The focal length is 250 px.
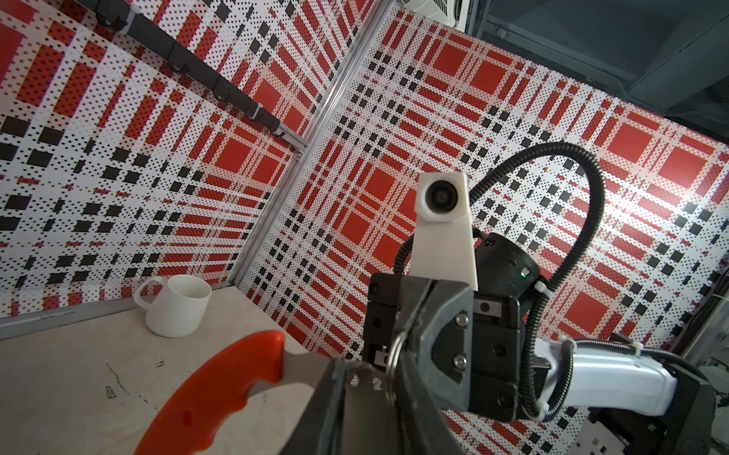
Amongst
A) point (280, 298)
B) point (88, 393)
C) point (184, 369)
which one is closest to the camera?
point (88, 393)

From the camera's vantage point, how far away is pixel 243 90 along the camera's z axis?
1.738 ft

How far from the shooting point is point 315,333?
0.78 m

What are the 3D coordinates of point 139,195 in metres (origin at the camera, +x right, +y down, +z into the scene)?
(-0.433, -0.053, 0.482)

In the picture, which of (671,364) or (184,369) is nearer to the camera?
(671,364)

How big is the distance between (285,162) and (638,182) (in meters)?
0.89

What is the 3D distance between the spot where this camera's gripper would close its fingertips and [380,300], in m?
0.08

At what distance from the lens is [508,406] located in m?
0.14

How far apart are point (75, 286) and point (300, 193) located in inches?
20.09

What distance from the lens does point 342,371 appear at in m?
0.09

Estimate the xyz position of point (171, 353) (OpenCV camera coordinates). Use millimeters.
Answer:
(-370, 226, 479)

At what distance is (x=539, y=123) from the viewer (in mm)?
641

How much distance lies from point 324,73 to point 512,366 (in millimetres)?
762

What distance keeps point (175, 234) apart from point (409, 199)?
0.59 meters

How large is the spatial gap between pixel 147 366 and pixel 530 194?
86.1cm

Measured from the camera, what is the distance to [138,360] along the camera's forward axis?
1.422ft

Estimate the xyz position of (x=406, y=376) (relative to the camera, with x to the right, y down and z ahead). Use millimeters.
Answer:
(12, 44, 80)

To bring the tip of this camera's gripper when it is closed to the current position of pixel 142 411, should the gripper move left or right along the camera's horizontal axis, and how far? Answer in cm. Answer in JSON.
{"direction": "left", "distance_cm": 33.5}

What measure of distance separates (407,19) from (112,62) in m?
0.70

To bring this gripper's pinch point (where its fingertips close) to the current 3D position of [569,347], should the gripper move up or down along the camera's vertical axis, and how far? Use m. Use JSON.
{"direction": "down", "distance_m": 0.076}

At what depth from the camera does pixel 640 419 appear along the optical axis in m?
0.30

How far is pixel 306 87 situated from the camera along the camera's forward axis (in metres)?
0.68

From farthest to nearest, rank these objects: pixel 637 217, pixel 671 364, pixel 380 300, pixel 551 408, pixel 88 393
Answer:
1. pixel 637 217
2. pixel 88 393
3. pixel 671 364
4. pixel 551 408
5. pixel 380 300

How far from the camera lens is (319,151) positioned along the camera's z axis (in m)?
0.80

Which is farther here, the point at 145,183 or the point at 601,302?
the point at 601,302

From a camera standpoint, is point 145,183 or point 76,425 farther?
point 145,183

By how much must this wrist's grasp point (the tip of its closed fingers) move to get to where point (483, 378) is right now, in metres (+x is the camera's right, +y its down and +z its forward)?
(0.067, 0.034, 0.054)
